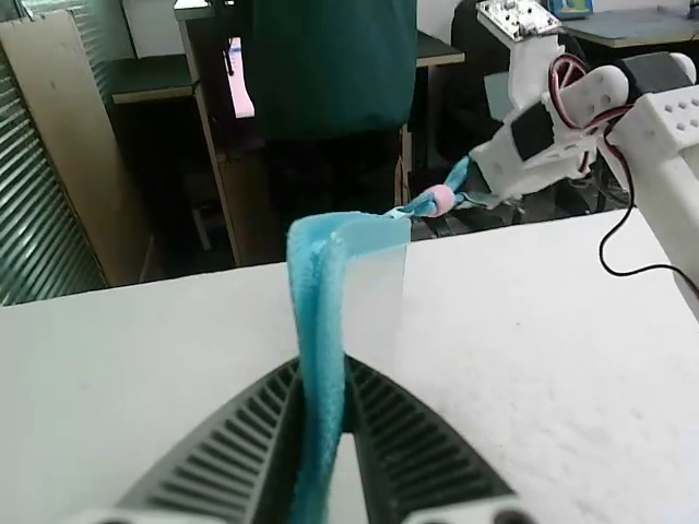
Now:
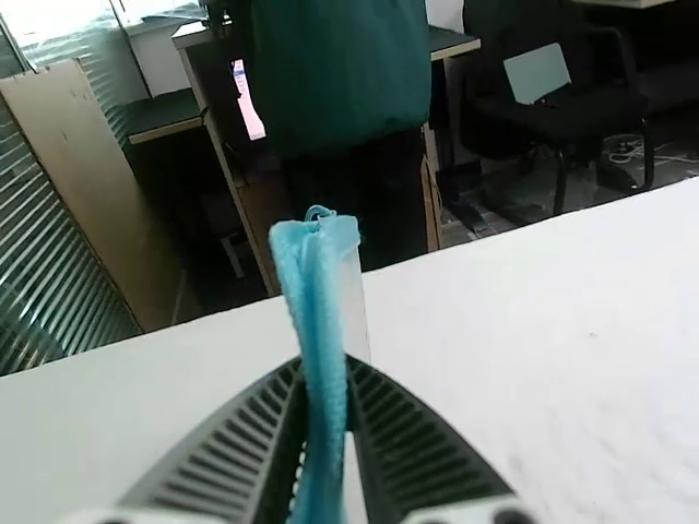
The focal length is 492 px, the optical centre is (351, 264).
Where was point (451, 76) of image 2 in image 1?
[433, 84]
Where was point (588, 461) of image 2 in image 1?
[498, 415]
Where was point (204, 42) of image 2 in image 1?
[205, 17]
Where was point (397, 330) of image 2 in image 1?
[359, 303]
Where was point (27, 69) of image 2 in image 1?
[24, 15]
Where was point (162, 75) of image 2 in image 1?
[151, 38]
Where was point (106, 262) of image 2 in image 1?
[81, 216]
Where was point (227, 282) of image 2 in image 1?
[193, 252]
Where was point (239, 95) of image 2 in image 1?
[232, 72]
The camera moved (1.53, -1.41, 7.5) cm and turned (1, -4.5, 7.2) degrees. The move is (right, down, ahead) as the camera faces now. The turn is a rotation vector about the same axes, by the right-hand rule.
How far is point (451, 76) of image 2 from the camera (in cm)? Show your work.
In image 1: (433, 84)
Lens distortion: small
Corrected for the turn = (433, 84) rotated by (-1, 4.5, -7.2) degrees = (450, 80)
Parallax in y = 80 - 76 = 4 px, too small to triangulate
Depth ≈ 216.2 cm
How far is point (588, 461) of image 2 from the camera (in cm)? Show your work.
In image 1: (498, 415)
Lens distortion: small
Corrected for the turn = (498, 415) rotated by (-1, 4.5, -7.2) degrees = (561, 406)
Parallax in y = 406 - 461 = -55 px
Pixels from centre = 406 - 264 = 142 px
Depth = (focal length · move down - pixels from centre · move ahead) / parallax = (492 · (-1.41) - 142 · 7.5) / (-55) = (-693.72 - 1065) / (-55) = -1758.72 / (-55) = 32.0 cm
